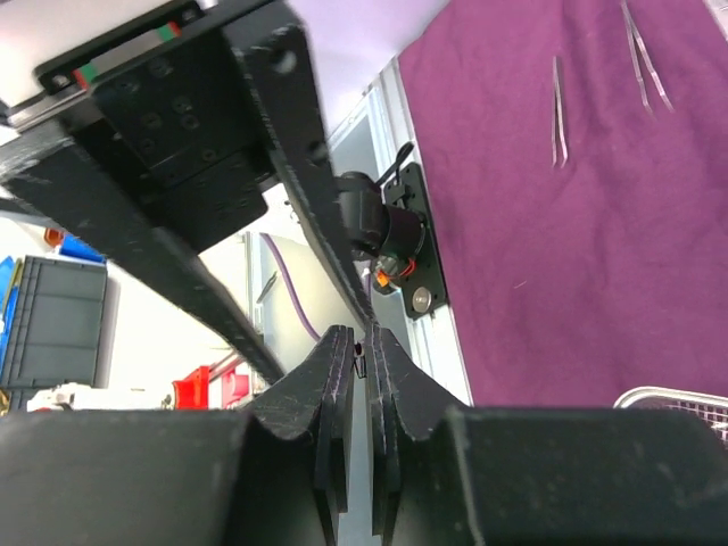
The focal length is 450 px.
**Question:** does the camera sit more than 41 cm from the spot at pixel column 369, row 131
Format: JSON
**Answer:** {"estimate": true}

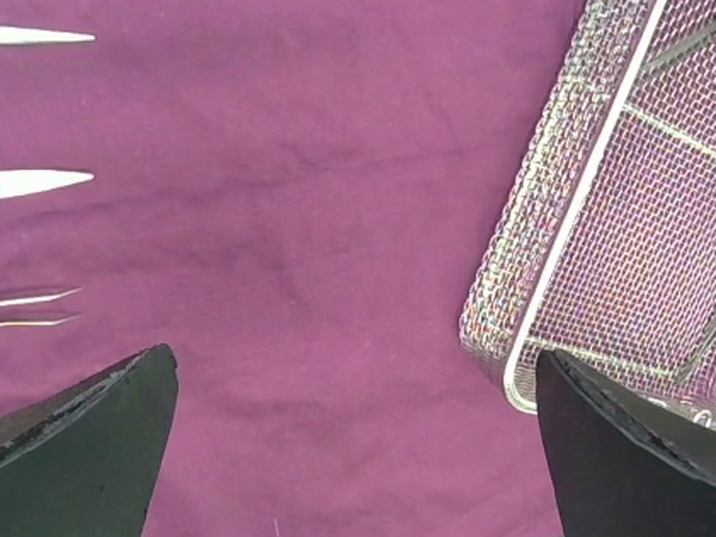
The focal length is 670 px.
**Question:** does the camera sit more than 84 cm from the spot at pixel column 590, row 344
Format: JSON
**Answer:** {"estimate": false}

